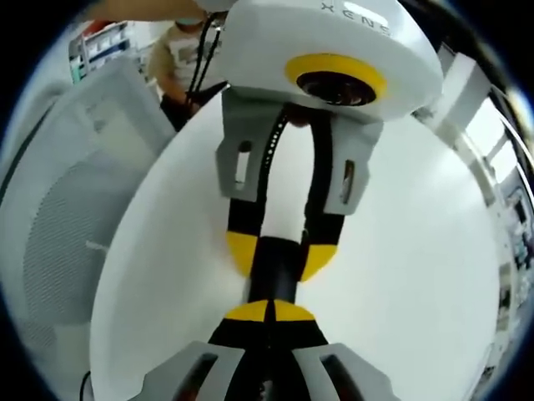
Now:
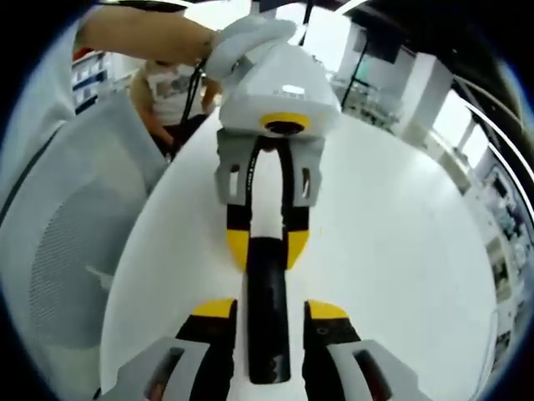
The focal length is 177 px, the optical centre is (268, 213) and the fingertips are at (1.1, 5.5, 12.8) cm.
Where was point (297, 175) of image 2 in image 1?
[336, 169]
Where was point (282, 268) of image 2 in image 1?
[295, 279]
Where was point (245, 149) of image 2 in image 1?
[263, 122]
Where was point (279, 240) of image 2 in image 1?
[297, 243]
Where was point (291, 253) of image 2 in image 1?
[309, 266]
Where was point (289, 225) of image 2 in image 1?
[313, 236]
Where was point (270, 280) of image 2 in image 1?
[278, 286]
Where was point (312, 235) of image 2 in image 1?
[338, 252]
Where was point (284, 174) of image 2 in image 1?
[316, 162]
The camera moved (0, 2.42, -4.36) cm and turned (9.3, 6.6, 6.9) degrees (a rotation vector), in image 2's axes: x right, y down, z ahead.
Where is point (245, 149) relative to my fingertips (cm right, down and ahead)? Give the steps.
In image 1: (263, 122)
Lens distortion: small
Corrected for the turn = (263, 122) rotated by (-9.3, -6.6, -6.9) degrees = (235, 157)
Shift in x = 235 - 245 = -10 px
Pixels from centre = 235 - 268 = -33 px
Depth = (focal length * move right - pixels from centre * move ahead) / shift = (177 * 0 - (-33) * (-4.36)) / (-10) = (0 - 143.88) / (-10) = -143.88 / (-10) = 14.4 cm
Right of the camera: about -2.0 cm
Down from the camera: about -5.4 cm
From the fingertips = (right, down, depth) - fingertips = (-2.0, -5.4, 14.4) - (1.1, 5.5, 12.8) = (-3.1, -10.9, 1.6) cm
Between the fingers? no
